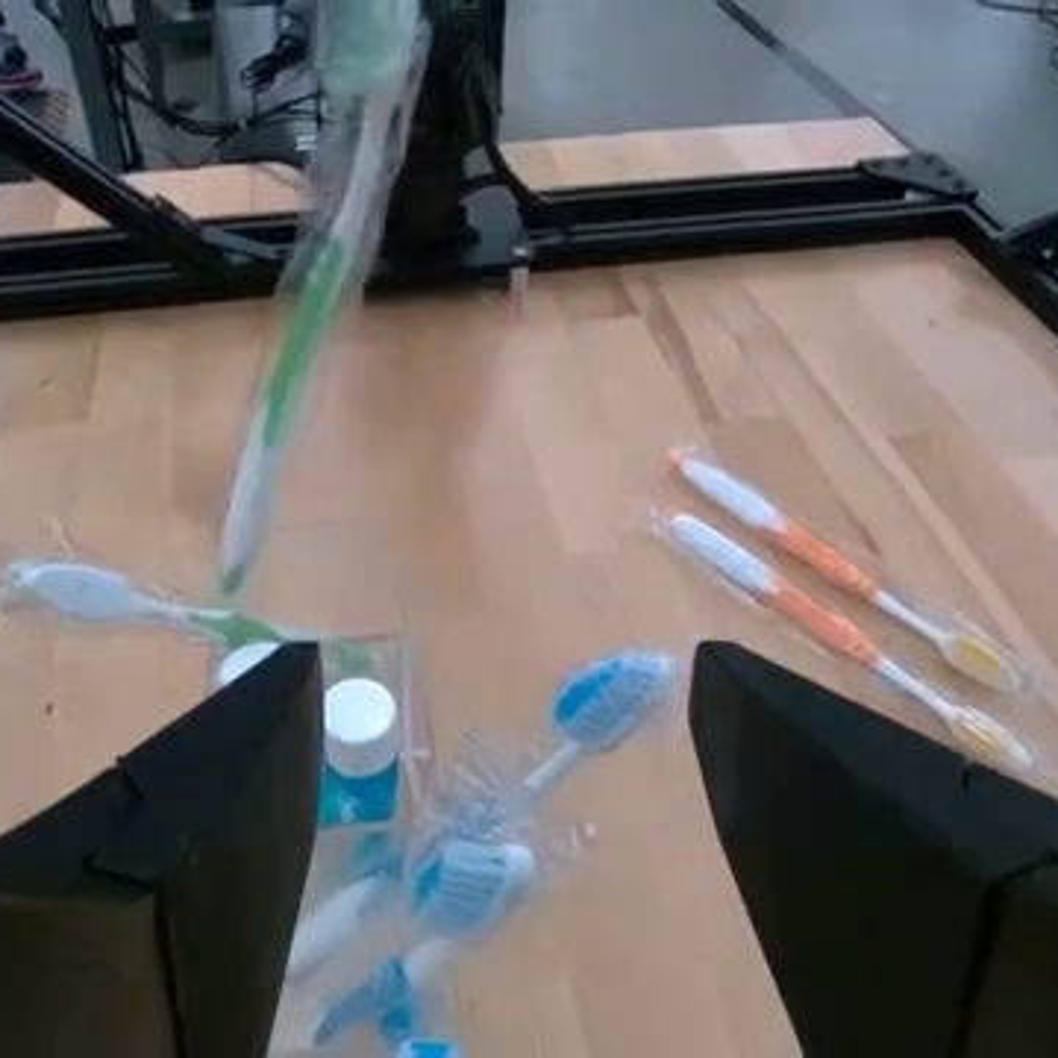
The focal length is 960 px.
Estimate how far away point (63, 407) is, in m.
0.527
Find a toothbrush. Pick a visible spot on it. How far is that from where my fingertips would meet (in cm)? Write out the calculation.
Where the fingertips would meet: at (522, 683), depth ~ 10.9 cm
Toothbrush: at (974, 656), depth ~ 40.1 cm
Ahead = object depth - fingertip depth = 40.1 - 10.9 = 29.2 cm
Right of the fingertips ~ 22.0 cm
Down from the fingertips ~ 3.9 cm
Distance = sqrt(ahead**2 + right**2 + down**2) = sqrt(29.2**2 + 22.0**2 + 3.9**2) = 36.8 cm
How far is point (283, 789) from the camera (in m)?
0.083
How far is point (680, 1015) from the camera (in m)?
0.306
